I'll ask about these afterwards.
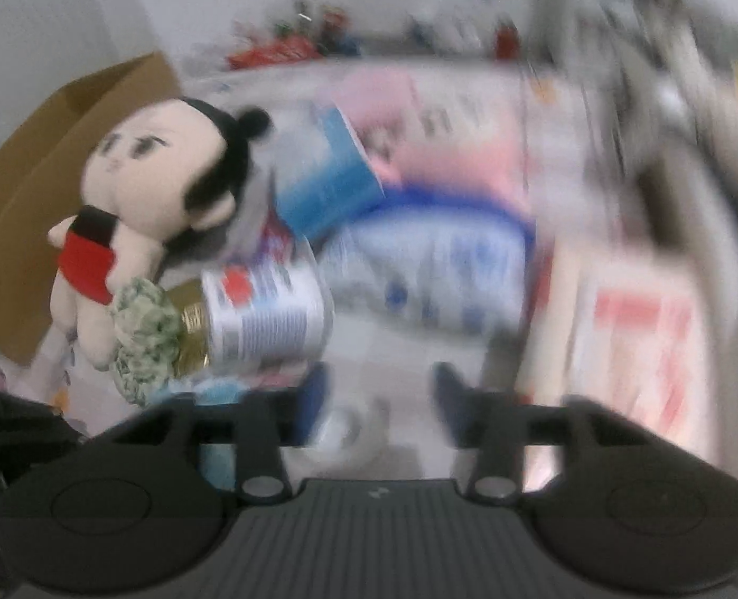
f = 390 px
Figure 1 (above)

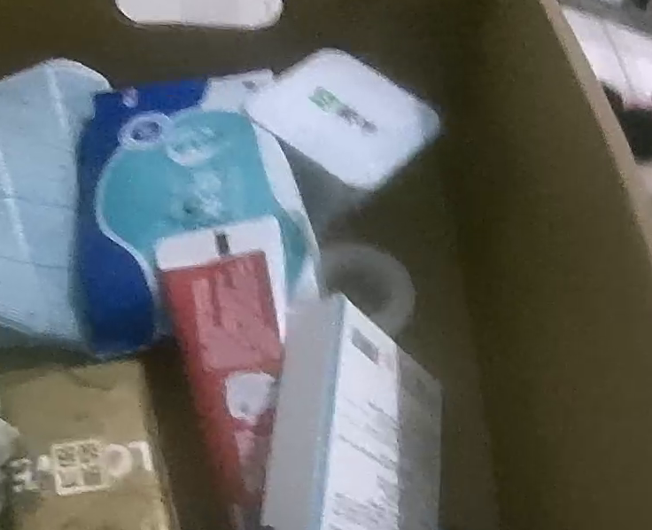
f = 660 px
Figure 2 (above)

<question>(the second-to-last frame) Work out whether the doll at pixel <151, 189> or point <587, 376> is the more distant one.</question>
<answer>the doll at pixel <151, 189></answer>
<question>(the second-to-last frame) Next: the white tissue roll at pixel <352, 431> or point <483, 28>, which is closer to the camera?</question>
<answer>the white tissue roll at pixel <352, 431></answer>
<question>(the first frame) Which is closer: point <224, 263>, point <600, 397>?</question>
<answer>point <600, 397></answer>
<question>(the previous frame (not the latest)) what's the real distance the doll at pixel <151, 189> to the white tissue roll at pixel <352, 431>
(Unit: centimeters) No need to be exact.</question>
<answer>22 centimetres</answer>
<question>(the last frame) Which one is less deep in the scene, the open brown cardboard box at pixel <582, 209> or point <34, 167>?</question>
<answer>the open brown cardboard box at pixel <582, 209></answer>
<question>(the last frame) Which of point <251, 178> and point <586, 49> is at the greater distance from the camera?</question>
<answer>point <586, 49></answer>
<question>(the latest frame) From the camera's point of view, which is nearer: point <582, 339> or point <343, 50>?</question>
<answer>point <582, 339></answer>
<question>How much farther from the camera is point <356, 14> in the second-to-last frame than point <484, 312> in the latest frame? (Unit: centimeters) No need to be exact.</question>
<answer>117 centimetres</answer>
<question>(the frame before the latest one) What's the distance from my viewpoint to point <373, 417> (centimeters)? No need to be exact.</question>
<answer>23 centimetres</answer>
